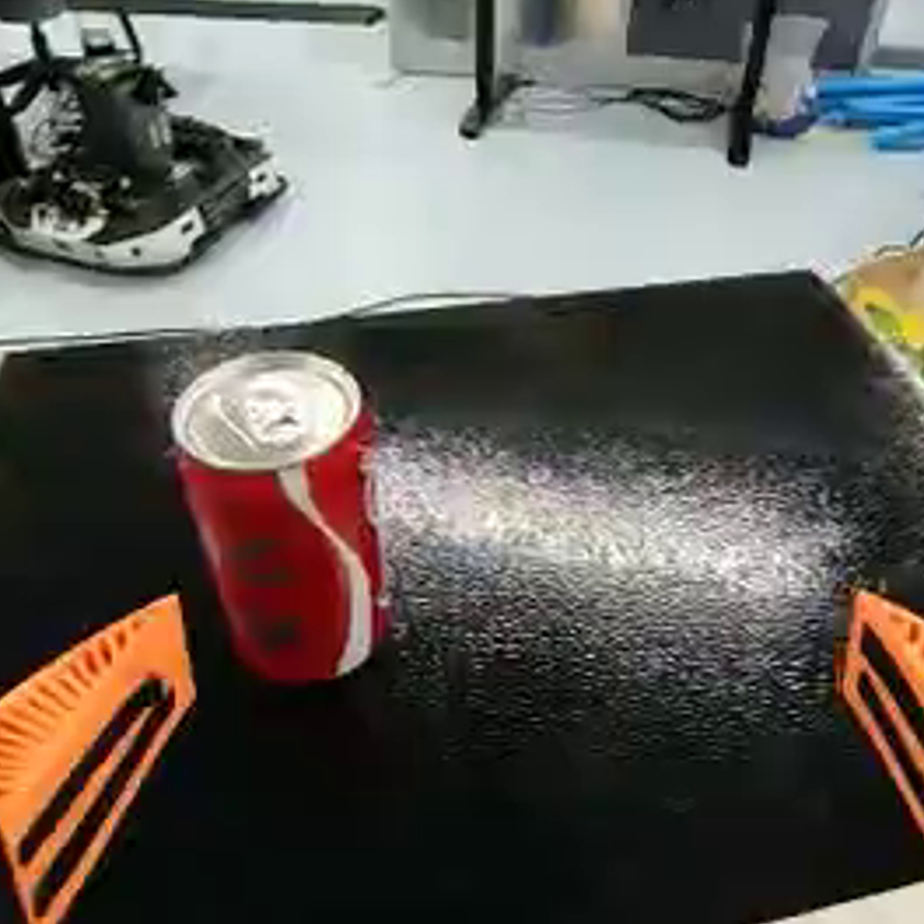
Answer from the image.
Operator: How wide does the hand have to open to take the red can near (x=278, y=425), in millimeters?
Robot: I'd put it at 53 mm.
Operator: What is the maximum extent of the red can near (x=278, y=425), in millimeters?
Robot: Maybe 114 mm.
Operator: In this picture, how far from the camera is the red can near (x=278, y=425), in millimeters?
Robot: Estimated at 252 mm.
